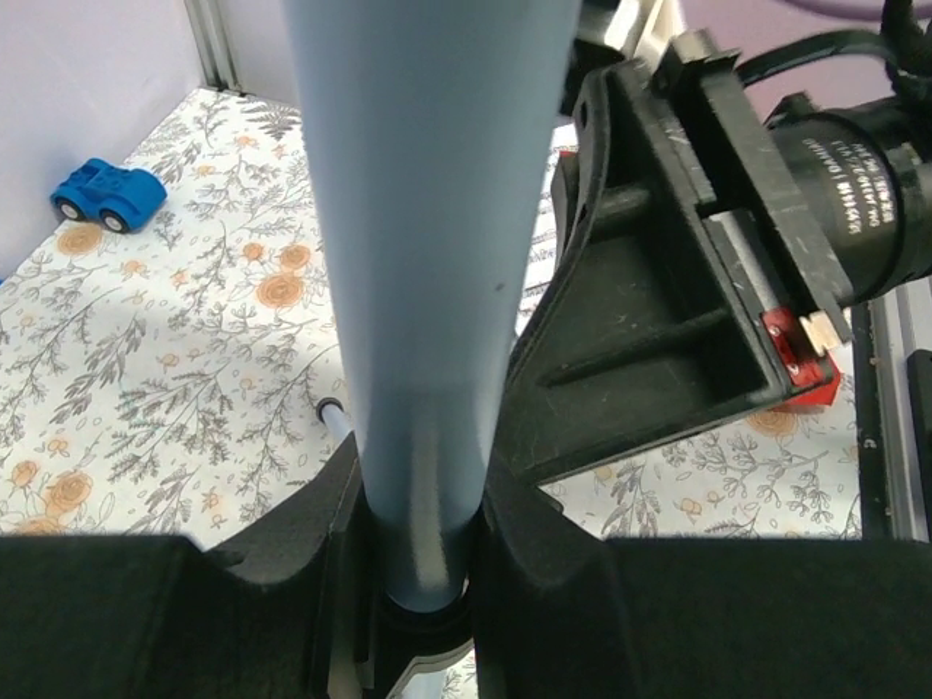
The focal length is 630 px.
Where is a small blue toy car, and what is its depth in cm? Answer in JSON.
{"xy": [109, 195], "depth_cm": 56.0}
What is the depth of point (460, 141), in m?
0.05
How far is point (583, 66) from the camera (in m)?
0.21
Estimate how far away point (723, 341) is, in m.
0.15
